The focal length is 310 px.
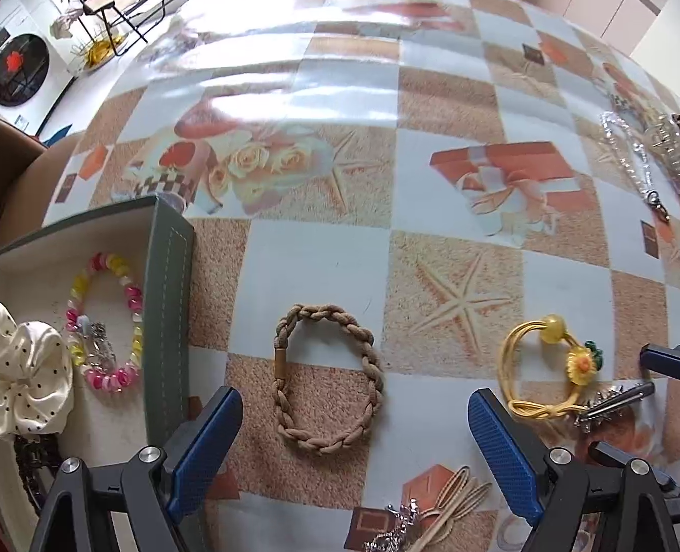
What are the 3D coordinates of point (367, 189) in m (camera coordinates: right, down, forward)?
(0.015, -0.048, 0.168)

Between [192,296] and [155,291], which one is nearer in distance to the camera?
[155,291]

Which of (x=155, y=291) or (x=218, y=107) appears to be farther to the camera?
(x=218, y=107)

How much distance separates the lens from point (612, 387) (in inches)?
4.74

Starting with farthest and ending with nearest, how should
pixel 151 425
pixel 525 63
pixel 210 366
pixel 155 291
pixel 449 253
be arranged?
pixel 525 63
pixel 449 253
pixel 210 366
pixel 155 291
pixel 151 425

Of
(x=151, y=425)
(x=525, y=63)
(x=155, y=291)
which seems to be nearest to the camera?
(x=151, y=425)

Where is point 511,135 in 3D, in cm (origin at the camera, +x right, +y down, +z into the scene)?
(12.2, -10.5, 18.6)

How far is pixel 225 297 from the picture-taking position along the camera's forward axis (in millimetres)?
145

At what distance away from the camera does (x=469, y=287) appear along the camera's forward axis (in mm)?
150

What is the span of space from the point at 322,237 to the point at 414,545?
0.526ft

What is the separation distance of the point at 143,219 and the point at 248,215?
0.184 ft

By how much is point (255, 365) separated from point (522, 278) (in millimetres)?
147

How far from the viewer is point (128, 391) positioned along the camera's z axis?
0.12 metres

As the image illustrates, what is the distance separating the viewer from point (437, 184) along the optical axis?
17.0cm

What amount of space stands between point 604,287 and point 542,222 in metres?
0.06

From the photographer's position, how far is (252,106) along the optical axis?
19.0 centimetres

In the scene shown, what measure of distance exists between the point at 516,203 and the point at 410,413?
139 millimetres

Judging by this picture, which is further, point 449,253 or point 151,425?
point 449,253

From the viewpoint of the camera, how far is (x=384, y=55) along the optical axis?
213mm

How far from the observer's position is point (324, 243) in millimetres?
156

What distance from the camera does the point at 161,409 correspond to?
0.10 m

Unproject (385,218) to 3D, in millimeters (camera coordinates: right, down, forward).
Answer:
(24, -30, 162)

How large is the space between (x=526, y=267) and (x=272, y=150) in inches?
6.45
